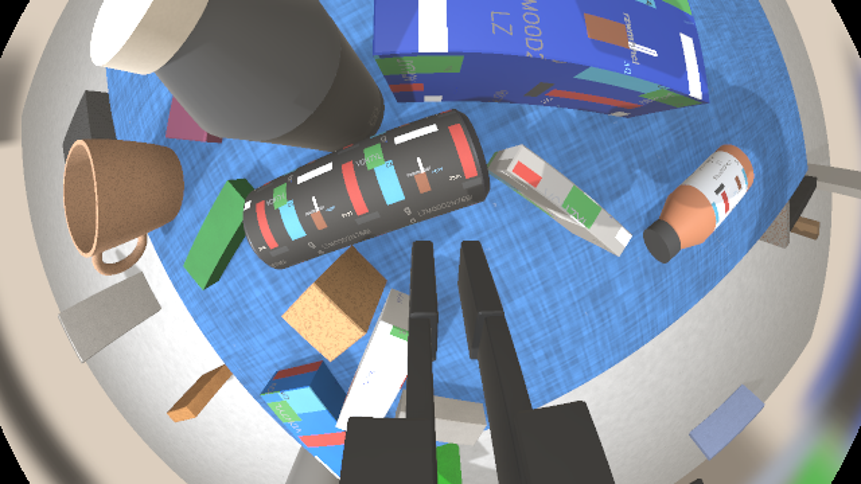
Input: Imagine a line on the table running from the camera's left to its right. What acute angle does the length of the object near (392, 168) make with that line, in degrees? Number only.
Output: 18
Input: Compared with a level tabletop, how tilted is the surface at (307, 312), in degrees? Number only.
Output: 0
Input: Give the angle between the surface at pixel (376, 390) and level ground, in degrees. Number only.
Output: 0
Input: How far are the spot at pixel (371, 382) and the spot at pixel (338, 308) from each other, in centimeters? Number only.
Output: 6.8
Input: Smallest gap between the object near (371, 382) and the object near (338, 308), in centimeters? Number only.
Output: 0.6
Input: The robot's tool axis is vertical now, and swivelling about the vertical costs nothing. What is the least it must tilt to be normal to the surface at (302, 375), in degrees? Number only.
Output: 90
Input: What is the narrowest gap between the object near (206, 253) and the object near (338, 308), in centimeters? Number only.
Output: 6.5
